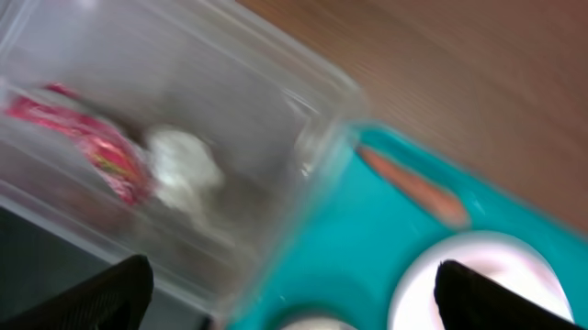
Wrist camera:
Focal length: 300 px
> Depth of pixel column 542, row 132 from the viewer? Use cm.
31.8cm.
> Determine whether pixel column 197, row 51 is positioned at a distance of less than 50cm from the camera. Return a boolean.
True
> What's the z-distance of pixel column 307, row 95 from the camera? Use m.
0.299m.
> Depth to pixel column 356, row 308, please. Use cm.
31.4cm.
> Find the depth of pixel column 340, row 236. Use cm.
30.8cm.
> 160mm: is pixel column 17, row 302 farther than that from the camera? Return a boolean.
True
